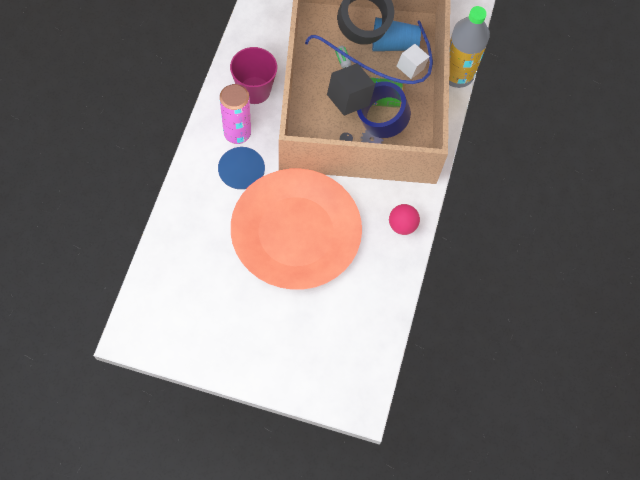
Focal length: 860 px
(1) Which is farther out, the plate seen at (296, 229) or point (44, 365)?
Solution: Point (44, 365).
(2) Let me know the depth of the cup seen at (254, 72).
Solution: 1.69 m.
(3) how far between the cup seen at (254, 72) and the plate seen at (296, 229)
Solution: 0.34 m.
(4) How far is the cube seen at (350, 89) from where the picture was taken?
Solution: 1.53 m.
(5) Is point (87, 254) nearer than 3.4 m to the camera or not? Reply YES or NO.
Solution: YES.
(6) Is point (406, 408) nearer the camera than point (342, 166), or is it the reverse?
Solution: Point (342, 166).
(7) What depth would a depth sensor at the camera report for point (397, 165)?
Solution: 1.58 m.
